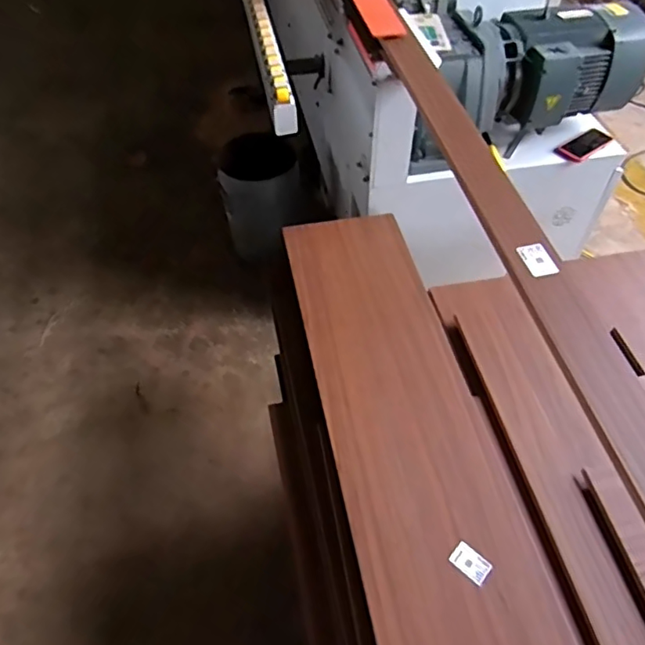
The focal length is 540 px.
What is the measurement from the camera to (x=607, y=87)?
143.1 cm

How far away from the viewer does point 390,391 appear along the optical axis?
3.641 ft

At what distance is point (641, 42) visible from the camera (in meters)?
1.361

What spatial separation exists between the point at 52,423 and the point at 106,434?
0.277 meters

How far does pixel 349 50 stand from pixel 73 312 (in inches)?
50.28

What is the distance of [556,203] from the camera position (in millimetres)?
1630

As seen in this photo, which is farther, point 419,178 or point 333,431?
point 419,178

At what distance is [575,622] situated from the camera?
86.7 cm

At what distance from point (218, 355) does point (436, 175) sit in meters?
0.908

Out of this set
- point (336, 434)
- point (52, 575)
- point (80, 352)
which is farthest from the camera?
point (80, 352)

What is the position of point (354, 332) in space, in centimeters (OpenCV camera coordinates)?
(7.1, 2.2, 121.8)

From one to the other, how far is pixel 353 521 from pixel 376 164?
87.8cm

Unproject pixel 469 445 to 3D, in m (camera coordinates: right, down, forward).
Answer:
(0.286, 0.239, 1.054)

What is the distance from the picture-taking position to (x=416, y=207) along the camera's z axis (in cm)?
148.3

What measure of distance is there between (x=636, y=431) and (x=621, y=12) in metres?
1.212

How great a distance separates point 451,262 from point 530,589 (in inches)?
33.49

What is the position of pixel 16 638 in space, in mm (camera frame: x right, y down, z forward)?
(-764, 789, 1350)

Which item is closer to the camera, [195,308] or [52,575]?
[52,575]

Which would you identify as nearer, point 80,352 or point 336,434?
point 336,434

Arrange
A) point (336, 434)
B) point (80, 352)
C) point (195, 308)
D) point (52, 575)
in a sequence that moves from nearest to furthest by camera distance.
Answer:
point (336, 434), point (52, 575), point (80, 352), point (195, 308)

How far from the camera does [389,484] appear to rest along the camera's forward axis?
97.5 cm

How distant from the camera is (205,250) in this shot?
7.195 ft

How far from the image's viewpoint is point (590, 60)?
53.20 inches
